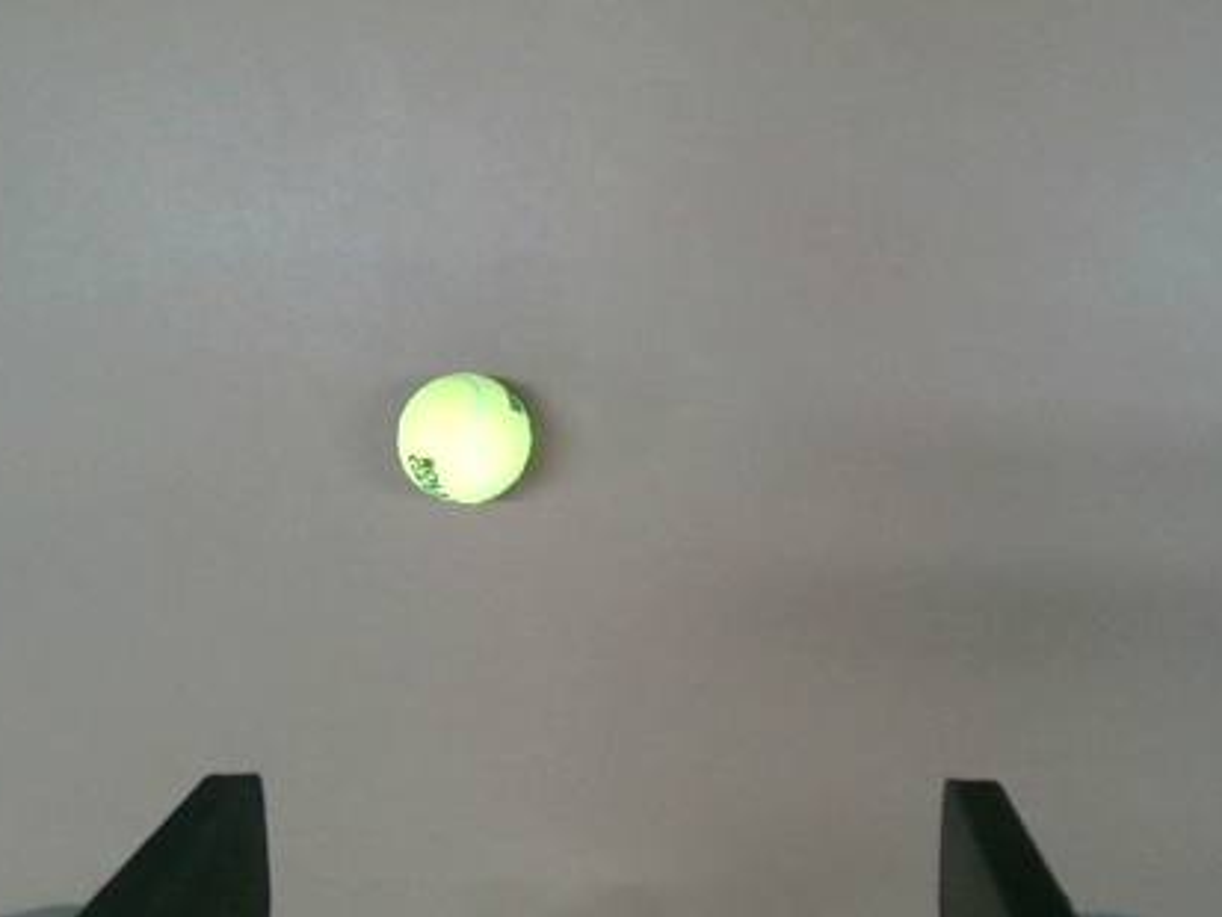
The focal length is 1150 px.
Prompt: the tennis ball at [466, 436], width
A) 0.267 m
B) 0.134 m
C) 0.067 m
Response: C

